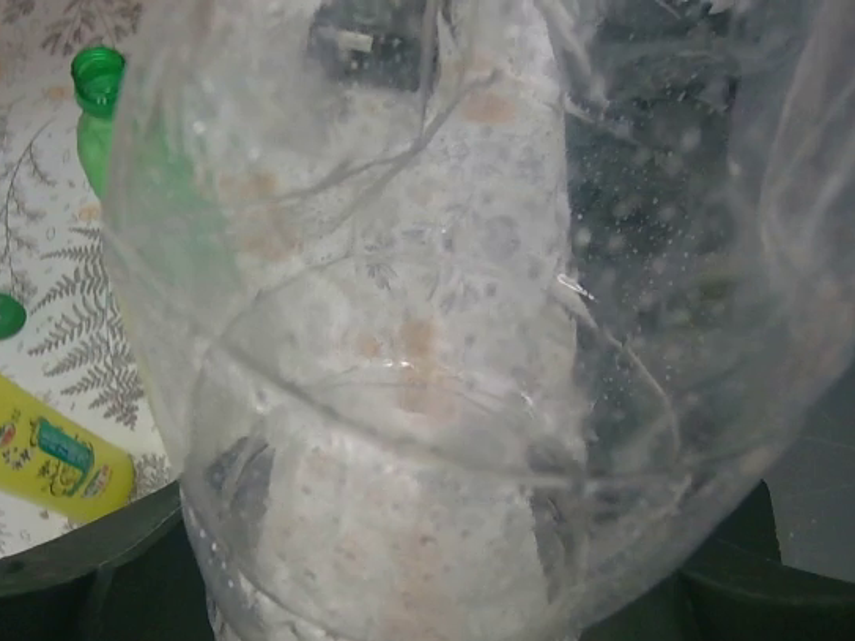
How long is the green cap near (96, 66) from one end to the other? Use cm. 3.2
